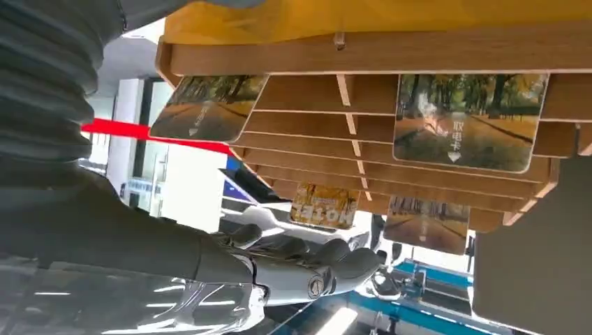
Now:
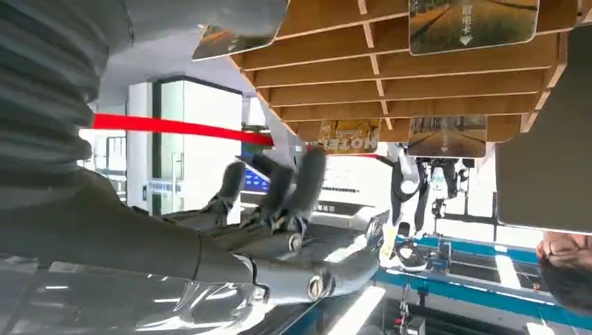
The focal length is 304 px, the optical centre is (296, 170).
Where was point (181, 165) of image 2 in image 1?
[163, 166]
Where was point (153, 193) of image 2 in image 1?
[131, 192]
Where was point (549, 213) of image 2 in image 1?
[525, 313]
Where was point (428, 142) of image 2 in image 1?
[406, 227]
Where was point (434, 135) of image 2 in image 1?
[414, 219]
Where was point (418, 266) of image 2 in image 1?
[391, 296]
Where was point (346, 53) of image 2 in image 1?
[326, 134]
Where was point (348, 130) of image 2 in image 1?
[324, 198]
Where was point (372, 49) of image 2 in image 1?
[354, 136]
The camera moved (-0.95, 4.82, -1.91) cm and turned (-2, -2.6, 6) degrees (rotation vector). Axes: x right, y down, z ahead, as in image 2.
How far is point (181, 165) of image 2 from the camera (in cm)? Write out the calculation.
In image 1: (163, 166)
Lens distortion: small
Corrected for the turn = (163, 166) rotated by (2, 2.6, -6) degrees = (179, 169)
Disparity in y = 169 - 165 = 4 px, too small to triangulate
Depth by eye ≈ 337.2 cm
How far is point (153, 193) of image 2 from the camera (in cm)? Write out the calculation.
In image 1: (131, 192)
Lens distortion: small
Corrected for the turn = (131, 192) rotated by (2, 2.6, -6) degrees = (151, 197)
Disparity in y = 197 - 193 = 4 px, too small to triangulate
Depth by eye ≈ 372.5 cm
